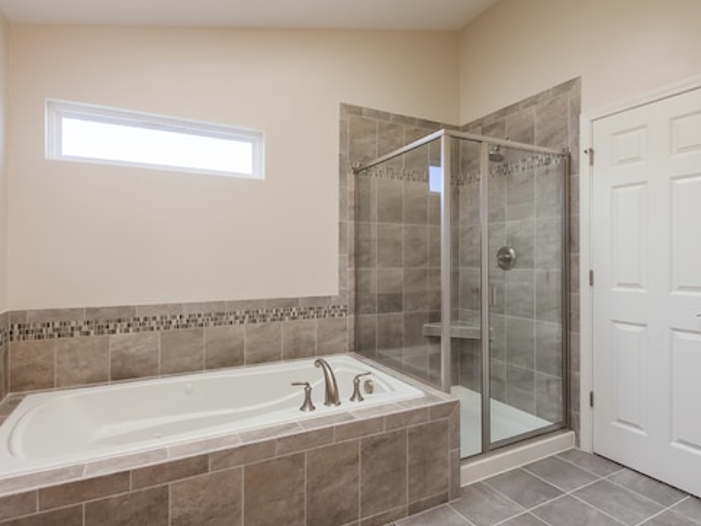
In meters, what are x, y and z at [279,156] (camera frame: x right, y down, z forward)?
(-0.47, -0.70, 2.69)

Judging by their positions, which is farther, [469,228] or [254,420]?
[469,228]

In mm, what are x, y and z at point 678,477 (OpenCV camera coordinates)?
(1674, 1094, 2017)

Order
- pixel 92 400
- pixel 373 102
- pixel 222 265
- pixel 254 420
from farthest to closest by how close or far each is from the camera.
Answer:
pixel 373 102 → pixel 222 265 → pixel 92 400 → pixel 254 420

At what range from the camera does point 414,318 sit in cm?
273

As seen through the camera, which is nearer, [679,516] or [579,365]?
[679,516]

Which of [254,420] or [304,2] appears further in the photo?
[304,2]

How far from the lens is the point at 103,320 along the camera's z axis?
7.33 feet

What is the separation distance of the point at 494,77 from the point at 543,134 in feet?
2.24

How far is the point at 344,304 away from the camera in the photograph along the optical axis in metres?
2.89

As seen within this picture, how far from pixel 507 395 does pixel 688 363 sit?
0.94 meters

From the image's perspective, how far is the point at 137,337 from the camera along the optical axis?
7.54 ft

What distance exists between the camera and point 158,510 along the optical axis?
137 cm

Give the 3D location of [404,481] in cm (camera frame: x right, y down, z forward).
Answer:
(25, 100, 182)

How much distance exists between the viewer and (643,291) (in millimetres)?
2164

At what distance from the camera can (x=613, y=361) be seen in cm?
231

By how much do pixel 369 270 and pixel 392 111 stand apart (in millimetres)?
1236

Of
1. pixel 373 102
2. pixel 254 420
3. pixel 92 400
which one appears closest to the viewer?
pixel 254 420

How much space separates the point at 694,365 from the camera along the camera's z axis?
197cm

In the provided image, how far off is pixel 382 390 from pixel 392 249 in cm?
104

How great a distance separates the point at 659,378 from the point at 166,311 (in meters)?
2.75

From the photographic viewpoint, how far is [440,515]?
1832 mm

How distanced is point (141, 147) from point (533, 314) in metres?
2.66
